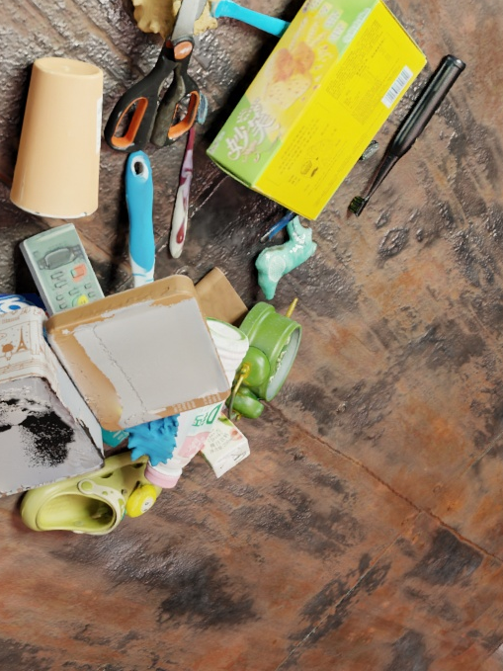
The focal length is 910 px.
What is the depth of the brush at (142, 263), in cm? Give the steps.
Opposite edges: (148, 157), (152, 466)
Real span across the line of sight ≈ 31.2 cm
Span in the image = √((152 - 148)² + (466 - 157)²) = 309 px
Distance = focal length · real span / span in the image = 910 · 31.2 / 309 = 91.9 cm
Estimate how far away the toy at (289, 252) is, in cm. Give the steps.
Opposite edges: (310, 228), (258, 284)
Real span across the line of sight ≈ 9.0 cm
Span in the image = √((310 - 258)² + (284 - 228)²) = 76 px
Distance = focal length · real span / span in the image = 910 · 9.0 / 76 = 107.8 cm
